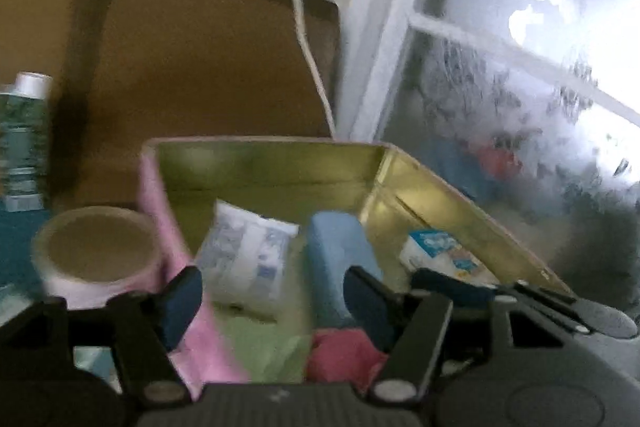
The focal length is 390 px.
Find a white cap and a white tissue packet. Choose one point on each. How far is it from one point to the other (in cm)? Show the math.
White cap: pixel (33, 85), depth ≈ 28.8 cm
White tissue packet: pixel (246, 262), depth ≈ 29.6 cm
Difference across the image ≈ 24.3 cm
Depth difference = 29.6 - 28.8 = 0.8 cm
Distance = √(difference across the image² + depth difference²) = √(24.3² + 0.8²) = 24.3 cm
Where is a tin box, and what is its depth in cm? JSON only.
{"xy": [422, 188], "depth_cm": 41.3}
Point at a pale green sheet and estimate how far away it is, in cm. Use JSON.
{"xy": [269, 348], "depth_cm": 22.8}
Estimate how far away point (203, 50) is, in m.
0.40
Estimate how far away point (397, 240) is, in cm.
40.6
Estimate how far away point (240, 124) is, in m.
0.46
